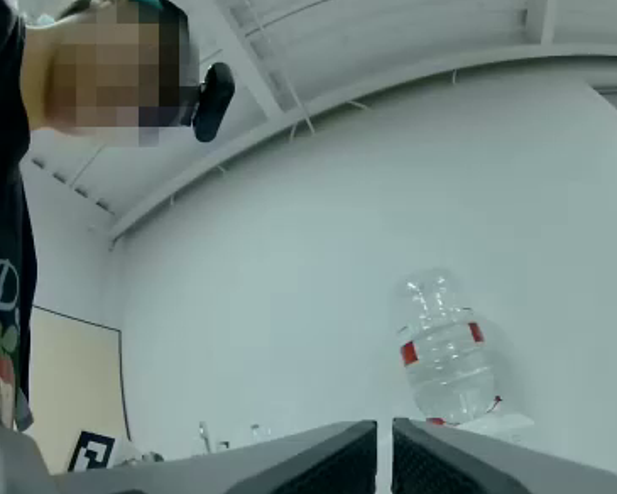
[request] Along the viewing direction, how far away is point [507, 247] in meters?
[reply] 0.82 m.
[request] How far from the bottle at pixel [442, 349] is point [310, 161] in meters?
[reply] 1.34 m.
[request] Please verify whether the lens is less than 0.8 m from the bottle at pixel [442, 349]. Answer yes or no.
[reply] Yes.
[request] Let me check the distance from point [389, 119] to point [154, 401]. Answer in meters.
[reply] 2.19 m.
[request] what is distance between point [264, 112] and point [227, 202]
Answer in meters.
[reply] 0.62 m.
